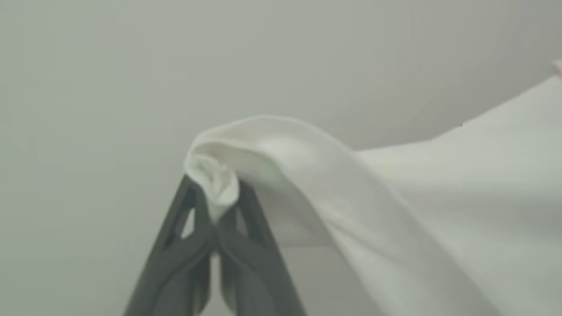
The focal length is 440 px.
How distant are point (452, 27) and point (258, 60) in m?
0.126

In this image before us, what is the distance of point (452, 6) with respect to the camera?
292 millimetres

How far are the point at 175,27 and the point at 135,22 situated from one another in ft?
0.087

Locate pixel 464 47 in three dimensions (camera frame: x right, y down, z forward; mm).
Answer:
(118, -73, 301)

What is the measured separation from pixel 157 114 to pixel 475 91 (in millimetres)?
216

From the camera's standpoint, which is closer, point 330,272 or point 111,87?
point 111,87

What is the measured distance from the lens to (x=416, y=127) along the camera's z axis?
0.316 m

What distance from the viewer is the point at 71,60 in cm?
28.4

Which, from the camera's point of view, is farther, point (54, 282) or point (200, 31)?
point (54, 282)

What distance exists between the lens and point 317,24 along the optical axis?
289mm

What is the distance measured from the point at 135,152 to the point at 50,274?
0.413 ft

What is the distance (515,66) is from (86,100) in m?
0.290

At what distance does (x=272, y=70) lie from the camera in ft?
0.973

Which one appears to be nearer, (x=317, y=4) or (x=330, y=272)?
(x=317, y=4)

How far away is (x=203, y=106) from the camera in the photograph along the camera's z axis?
300 millimetres

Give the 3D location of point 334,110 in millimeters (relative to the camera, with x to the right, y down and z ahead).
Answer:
(35, -33, 310)

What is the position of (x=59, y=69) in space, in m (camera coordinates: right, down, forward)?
(-0.152, -0.061, 0.285)

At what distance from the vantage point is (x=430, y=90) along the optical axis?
0.309m

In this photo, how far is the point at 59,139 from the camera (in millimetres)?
300

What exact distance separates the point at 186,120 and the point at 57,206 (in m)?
0.120

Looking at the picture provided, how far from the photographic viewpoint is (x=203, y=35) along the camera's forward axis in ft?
0.939
